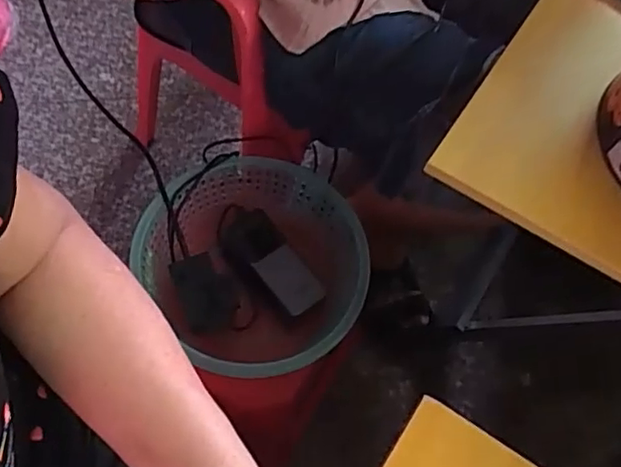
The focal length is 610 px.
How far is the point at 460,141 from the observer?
1.621 ft

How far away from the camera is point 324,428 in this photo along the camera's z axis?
83.0 centimetres

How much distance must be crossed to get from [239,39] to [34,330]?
0.443 m

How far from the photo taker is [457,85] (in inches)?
22.77

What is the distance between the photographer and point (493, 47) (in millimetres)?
592

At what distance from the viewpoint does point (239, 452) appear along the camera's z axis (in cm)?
31.1

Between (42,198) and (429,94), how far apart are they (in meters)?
0.388

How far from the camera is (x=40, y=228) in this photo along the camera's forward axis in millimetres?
330

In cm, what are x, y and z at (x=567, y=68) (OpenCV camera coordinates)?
(21.9, -14.0, 55.2)

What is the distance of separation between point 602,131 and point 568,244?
0.105 meters

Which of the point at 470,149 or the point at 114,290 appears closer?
the point at 114,290

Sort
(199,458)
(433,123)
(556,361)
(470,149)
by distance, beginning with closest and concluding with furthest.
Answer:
(199,458), (470,149), (433,123), (556,361)

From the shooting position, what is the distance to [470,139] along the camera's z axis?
500 mm

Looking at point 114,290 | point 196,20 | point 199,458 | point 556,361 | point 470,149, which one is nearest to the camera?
point 199,458

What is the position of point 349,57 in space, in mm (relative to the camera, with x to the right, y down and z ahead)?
(39, -179, 636)

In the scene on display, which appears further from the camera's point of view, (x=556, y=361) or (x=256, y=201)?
(x=556, y=361)

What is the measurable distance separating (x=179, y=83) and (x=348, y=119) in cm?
62.2

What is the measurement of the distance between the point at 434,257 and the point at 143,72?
0.564 m

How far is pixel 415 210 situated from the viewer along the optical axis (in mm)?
672

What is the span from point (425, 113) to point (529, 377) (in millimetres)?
571

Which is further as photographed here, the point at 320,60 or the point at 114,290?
the point at 320,60

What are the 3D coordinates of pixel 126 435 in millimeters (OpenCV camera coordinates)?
(-101, 111, 321)

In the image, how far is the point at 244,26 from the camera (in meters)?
0.652
